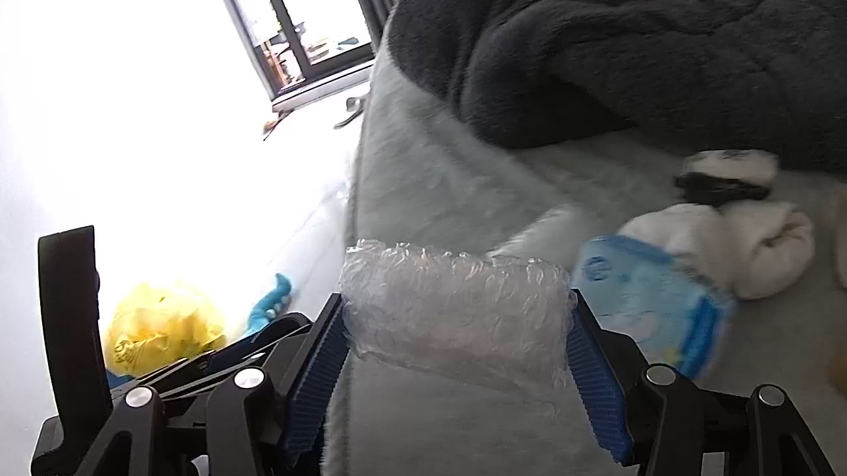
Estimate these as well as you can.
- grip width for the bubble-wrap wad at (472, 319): 3.5 cm
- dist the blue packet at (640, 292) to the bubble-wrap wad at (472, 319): 9.3 cm
